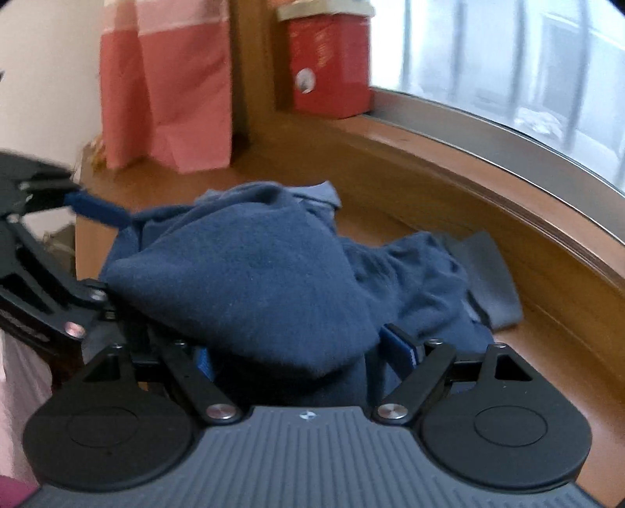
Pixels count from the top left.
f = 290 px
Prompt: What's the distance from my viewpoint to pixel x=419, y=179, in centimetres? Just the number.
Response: 30.0

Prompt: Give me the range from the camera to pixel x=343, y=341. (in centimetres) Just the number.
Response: 10.4

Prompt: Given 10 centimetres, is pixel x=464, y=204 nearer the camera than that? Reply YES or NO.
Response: NO

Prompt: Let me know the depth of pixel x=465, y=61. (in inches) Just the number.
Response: 12.0

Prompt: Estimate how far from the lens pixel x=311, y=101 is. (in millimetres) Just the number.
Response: 425

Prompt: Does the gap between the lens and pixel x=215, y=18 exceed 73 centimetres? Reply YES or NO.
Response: NO

